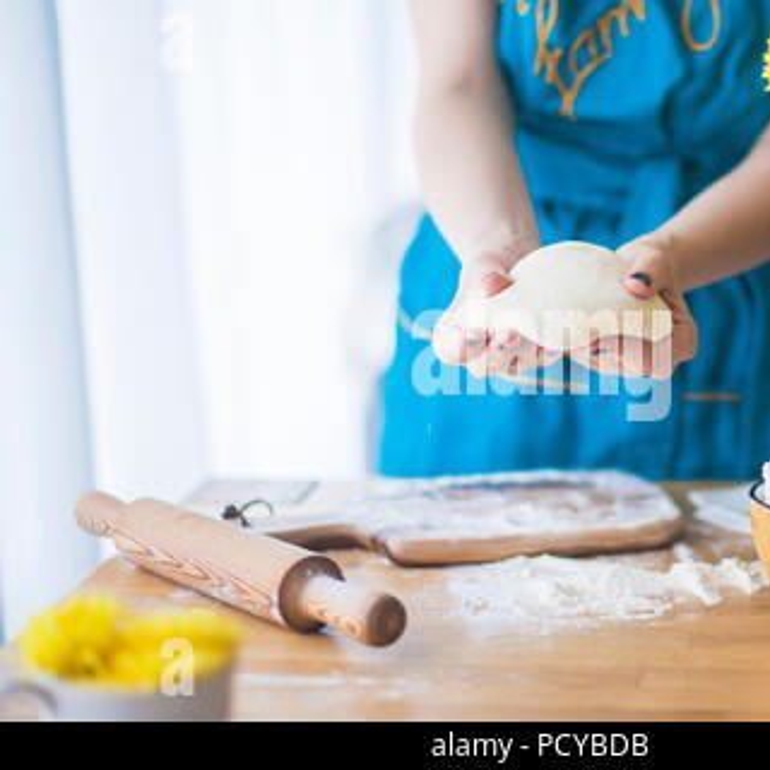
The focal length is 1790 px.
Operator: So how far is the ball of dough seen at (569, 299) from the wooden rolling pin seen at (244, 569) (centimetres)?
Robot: distance from the ball of dough seen at (569, 299) to the wooden rolling pin seen at (244, 569) is roughly 32.5 cm
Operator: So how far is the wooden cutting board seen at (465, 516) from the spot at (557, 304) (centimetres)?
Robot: distance from the wooden cutting board seen at (465, 516) to the spot at (557, 304) is roughly 23.3 cm
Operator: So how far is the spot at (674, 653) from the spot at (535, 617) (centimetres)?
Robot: distance from the spot at (674, 653) to the spot at (535, 617) is roughly 11.8 cm
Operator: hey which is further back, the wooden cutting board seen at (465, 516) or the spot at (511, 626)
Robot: In terms of distance to the camera, between the wooden cutting board seen at (465, 516) and the spot at (511, 626) the larger belongs to the wooden cutting board seen at (465, 516).
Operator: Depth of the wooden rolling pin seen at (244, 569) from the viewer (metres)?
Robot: The wooden rolling pin seen at (244, 569) sits 1.317 m from the camera.
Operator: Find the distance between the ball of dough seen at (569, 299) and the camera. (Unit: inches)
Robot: The ball of dough seen at (569, 299) is at a depth of 55.2 in.
